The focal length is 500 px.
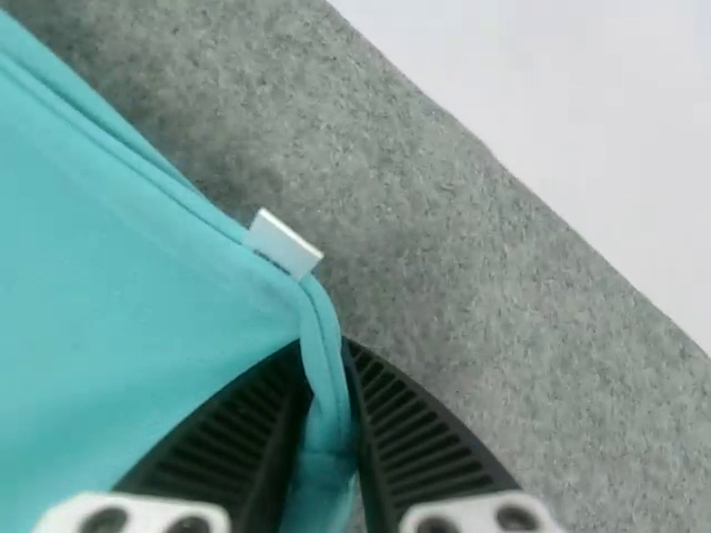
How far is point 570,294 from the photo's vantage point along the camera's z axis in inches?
11.75

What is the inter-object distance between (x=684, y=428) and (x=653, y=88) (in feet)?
0.751

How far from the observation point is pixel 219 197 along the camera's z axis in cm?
20.5

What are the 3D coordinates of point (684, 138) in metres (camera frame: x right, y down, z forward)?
(0.151, -0.061, 0.238)

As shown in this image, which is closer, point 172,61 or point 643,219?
point 172,61

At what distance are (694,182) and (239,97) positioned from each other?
22.8 centimetres

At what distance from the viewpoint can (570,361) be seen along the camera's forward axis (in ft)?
0.945

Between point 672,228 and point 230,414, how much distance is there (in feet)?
0.911

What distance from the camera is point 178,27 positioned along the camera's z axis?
21.0 centimetres

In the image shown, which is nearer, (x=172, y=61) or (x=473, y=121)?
(x=172, y=61)

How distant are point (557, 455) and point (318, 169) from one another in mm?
196

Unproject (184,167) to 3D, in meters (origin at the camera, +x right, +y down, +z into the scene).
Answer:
(-0.073, -0.040, 0.201)

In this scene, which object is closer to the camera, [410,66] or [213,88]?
[213,88]

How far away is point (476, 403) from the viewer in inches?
9.83

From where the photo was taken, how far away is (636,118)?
0.239m

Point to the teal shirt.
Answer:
(123, 334)

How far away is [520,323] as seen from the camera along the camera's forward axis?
0.901 feet

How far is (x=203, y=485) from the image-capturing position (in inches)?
3.18

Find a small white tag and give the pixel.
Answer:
(283, 245)
